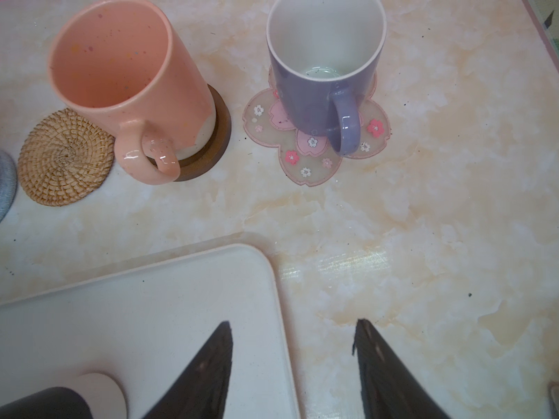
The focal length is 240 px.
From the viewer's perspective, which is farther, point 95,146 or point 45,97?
point 45,97

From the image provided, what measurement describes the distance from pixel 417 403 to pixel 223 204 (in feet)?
0.687

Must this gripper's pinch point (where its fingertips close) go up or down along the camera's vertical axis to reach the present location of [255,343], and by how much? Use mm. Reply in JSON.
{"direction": "down", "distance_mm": 60}

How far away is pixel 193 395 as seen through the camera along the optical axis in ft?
0.217

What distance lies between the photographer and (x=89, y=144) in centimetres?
26.9

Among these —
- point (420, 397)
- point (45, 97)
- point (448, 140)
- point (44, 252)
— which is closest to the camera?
point (420, 397)

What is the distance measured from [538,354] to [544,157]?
0.166m

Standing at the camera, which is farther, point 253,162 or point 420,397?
point 253,162

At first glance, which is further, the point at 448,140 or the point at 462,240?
the point at 448,140

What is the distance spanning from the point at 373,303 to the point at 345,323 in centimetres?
3.0

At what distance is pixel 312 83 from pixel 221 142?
120mm

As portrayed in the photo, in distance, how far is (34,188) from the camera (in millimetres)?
263

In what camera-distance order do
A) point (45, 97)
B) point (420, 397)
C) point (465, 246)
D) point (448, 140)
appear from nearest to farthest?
point (420, 397), point (465, 246), point (448, 140), point (45, 97)

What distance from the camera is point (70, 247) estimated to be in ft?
0.822

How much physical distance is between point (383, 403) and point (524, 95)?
316mm

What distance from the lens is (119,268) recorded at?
239mm

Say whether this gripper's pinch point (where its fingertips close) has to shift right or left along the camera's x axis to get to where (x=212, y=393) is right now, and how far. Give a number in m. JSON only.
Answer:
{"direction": "left", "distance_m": 0.027}

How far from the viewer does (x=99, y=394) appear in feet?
0.648

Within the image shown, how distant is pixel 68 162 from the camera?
0.266 m

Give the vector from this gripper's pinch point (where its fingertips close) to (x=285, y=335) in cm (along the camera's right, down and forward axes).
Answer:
(0.1, 5.4, 11.2)

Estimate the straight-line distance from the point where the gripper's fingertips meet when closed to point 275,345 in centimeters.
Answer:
12.6

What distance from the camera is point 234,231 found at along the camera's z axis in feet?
0.768

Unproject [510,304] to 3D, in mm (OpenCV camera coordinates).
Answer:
(197, 75, 192)

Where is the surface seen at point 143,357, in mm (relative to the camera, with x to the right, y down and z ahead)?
(-119, 122, 217)

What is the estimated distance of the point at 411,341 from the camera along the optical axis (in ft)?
0.642

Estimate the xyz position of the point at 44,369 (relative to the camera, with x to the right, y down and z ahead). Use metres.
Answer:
(-0.210, 0.133, 0.225)

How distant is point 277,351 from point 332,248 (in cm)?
9.6
